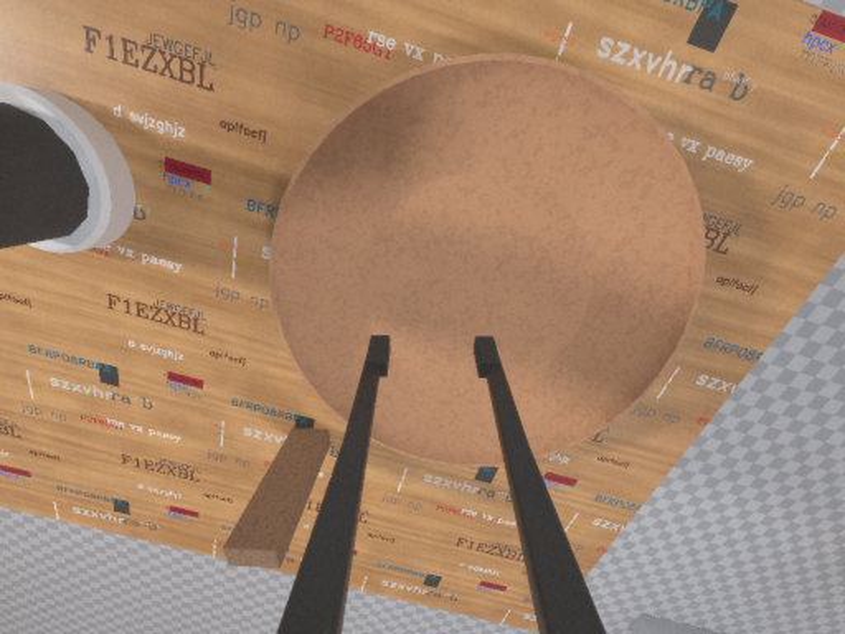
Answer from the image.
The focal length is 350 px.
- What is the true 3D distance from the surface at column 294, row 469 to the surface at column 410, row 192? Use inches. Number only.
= 7.9
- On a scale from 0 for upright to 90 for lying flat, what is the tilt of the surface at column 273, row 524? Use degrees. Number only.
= 0
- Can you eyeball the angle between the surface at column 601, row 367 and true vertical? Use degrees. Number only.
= 66
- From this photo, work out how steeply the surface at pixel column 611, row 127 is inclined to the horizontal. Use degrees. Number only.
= 33
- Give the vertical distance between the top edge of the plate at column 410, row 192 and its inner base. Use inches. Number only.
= 1.0
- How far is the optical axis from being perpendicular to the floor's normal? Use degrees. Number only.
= 67
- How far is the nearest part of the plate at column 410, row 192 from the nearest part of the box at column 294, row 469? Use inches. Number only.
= 1.5
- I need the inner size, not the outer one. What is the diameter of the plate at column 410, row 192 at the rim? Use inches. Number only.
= 9.5
